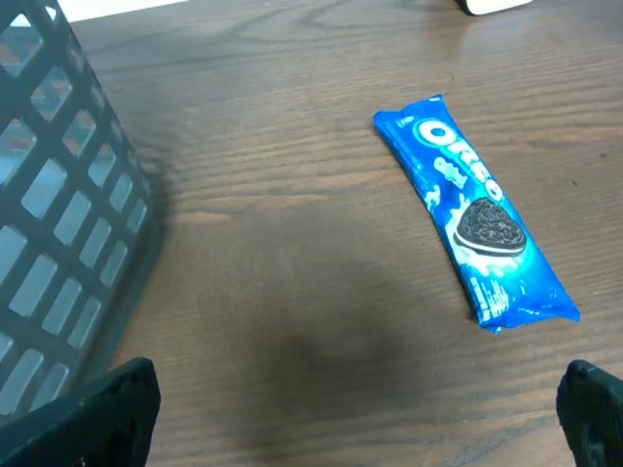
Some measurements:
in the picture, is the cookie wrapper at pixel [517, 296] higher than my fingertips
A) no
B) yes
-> B
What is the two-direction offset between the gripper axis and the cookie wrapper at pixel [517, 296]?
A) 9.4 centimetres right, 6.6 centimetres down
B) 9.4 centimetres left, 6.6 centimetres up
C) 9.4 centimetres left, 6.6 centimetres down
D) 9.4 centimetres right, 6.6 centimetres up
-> A
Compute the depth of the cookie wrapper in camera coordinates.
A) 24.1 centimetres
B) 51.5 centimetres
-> A
